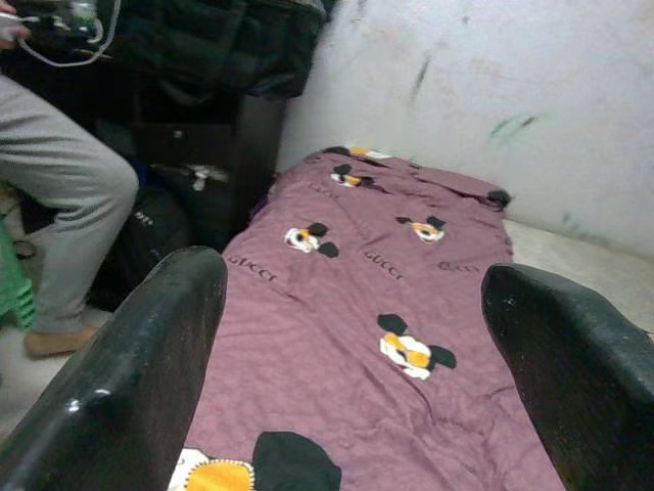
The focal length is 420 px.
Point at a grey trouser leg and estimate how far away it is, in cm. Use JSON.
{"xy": [51, 159], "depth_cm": 83.6}
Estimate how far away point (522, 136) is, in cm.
128.3
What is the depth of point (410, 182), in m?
1.258
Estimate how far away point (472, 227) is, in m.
1.125
